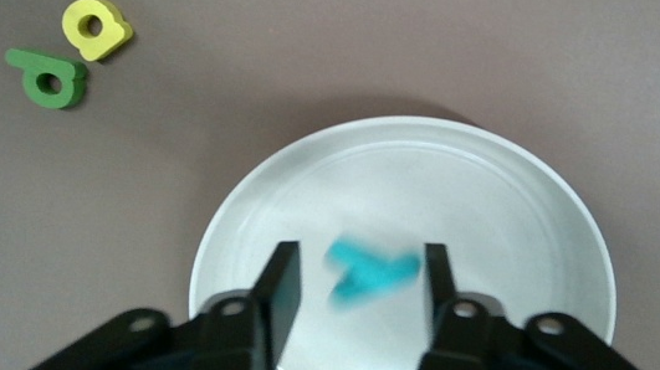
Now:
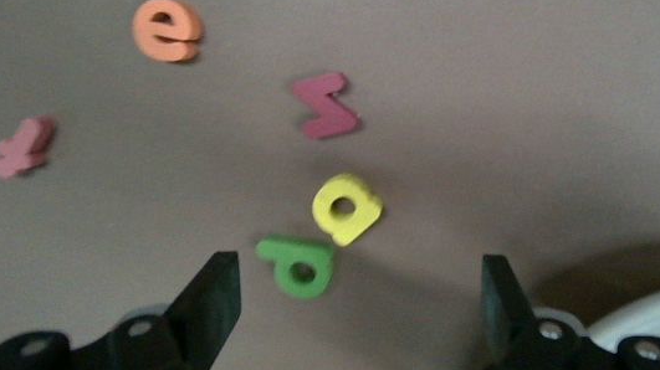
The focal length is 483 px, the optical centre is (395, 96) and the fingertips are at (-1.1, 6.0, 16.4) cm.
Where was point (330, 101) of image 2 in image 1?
out of view
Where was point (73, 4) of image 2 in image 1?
out of view
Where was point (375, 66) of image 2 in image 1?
out of view
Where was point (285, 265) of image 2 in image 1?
[32, 74]
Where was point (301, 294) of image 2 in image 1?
[47, 104]
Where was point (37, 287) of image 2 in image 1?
out of view
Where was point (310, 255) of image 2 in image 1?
[57, 67]
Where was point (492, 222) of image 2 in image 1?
[231, 56]
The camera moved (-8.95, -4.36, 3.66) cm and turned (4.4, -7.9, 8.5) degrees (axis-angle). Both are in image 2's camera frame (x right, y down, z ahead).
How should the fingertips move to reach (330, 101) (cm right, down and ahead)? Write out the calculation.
In image 1: out of view, so can't triangulate
Depth ≈ 19.5 cm
Right of the camera = (x - centre x) × depth / focal length = (330 - 395) × 19.5 / 483 = -2.6 cm
Down from the camera = (y - centre y) × depth / focal length = (101 - 96) × 19.5 / 483 = 0.2 cm
Offset = (right, down, depth) - fingertips = (-2.6, 0.2, 19.5) - (-1.1, 6.0, 16.4) = (-1.5, -5.8, 3.1) cm
Between the fingers? no
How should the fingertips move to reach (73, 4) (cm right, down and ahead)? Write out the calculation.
In image 1: out of view, so can't triangulate
Depth ≈ 20.8 cm
Right of the camera ≈ -14.1 cm
Down from the camera ≈ -4.0 cm
Offset = (right, down, depth) - fingertips = (-14.1, -4.0, 20.8) - (-1.1, 6.0, 16.4) = (-13.0, -10.0, 4.4) cm
Between the fingers? no
